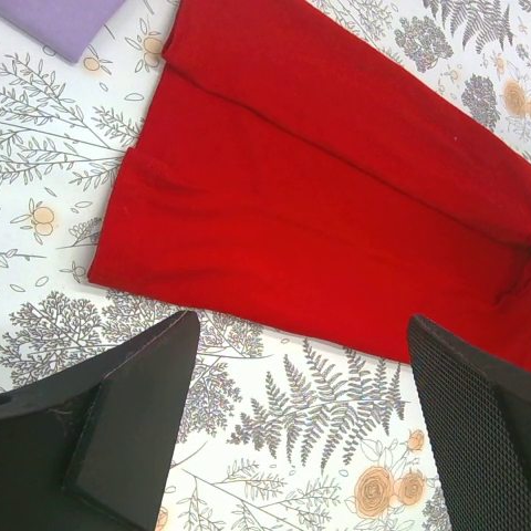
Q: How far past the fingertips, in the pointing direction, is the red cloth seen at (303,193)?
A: Approx. 172 millimetres.
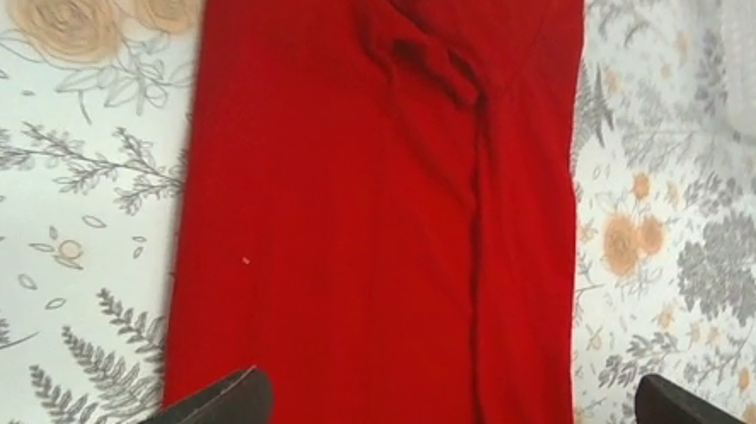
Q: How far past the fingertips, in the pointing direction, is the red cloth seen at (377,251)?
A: Approx. 160 millimetres.
